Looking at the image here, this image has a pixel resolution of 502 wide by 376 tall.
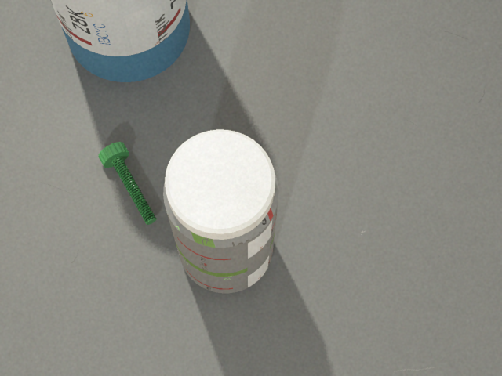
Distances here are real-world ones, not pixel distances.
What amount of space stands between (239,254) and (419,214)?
0.164 meters

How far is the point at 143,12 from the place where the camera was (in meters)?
0.545

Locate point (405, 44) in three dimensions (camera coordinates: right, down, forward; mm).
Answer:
(109, -102, 636)

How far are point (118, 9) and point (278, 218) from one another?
0.170 metres

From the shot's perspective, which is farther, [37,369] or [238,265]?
[37,369]

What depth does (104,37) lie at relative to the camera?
56.3 cm

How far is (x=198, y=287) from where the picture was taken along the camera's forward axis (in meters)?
0.580

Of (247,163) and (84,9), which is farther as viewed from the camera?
(84,9)

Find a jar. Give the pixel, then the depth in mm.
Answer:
(222, 209), 449 mm

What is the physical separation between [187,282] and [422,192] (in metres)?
0.167

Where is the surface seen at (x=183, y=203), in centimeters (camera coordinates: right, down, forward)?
(-3.4, 0.8, 45.0)

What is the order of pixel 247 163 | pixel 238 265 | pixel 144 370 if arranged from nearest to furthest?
pixel 247 163 < pixel 238 265 < pixel 144 370

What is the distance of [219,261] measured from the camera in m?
0.492

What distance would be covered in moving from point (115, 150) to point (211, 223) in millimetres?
163

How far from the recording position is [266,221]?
0.467 meters

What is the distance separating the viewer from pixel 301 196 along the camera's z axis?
60.0 cm

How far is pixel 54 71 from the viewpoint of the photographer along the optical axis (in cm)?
62.8

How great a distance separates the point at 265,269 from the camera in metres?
0.568
